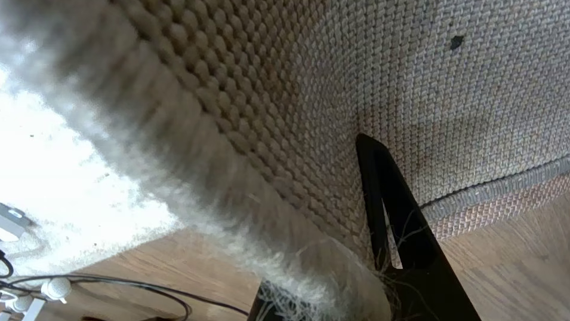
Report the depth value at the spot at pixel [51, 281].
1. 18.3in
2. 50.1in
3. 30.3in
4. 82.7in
3. 30.3in
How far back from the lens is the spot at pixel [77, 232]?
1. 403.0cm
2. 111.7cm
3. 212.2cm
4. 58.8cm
4. 58.8cm
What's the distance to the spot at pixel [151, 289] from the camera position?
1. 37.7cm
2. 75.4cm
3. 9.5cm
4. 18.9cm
2. 75.4cm
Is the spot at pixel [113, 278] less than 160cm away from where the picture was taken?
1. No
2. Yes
2. Yes
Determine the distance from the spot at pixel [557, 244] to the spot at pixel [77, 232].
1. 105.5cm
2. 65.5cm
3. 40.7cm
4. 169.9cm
2. 65.5cm
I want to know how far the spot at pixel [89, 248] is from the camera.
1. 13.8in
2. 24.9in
2. 24.9in
